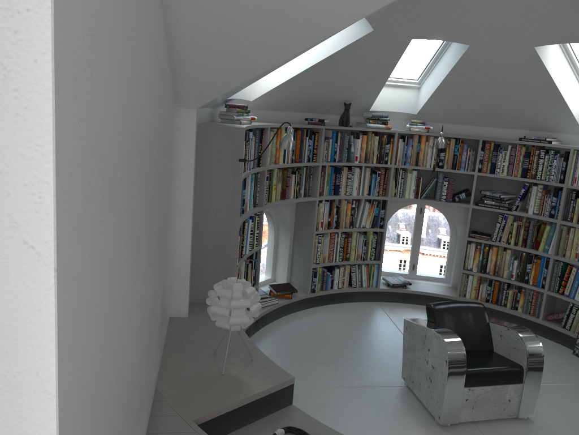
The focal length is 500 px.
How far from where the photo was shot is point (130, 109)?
4.81ft

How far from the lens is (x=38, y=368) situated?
0.84 metres

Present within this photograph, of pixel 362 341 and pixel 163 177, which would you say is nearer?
pixel 163 177

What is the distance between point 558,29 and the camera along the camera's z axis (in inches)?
164

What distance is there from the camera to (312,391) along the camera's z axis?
4039mm

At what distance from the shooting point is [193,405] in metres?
2.58

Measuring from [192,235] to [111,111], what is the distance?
103 inches

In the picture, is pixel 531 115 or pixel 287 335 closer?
pixel 287 335

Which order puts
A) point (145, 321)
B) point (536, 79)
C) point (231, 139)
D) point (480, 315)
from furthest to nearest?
point (536, 79)
point (480, 315)
point (231, 139)
point (145, 321)

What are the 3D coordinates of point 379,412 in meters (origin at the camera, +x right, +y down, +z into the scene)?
(0.69, 1.60, 3.83)

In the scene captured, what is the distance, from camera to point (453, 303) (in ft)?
13.9

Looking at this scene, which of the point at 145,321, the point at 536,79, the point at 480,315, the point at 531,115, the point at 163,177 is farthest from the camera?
the point at 531,115

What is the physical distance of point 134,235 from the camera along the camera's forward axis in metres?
1.66

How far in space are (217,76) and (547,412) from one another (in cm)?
362

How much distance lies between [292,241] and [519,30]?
311cm

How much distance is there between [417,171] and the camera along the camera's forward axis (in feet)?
19.1

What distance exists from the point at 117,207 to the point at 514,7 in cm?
402

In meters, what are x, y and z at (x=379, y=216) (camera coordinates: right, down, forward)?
(1.06, 0.17, 5.89)

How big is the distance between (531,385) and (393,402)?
1049mm

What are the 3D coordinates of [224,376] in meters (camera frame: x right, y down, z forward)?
(-0.37, 1.00, 2.88)

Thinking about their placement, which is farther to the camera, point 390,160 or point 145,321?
point 390,160

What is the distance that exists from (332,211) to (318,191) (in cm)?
35

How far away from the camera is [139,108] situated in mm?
1632
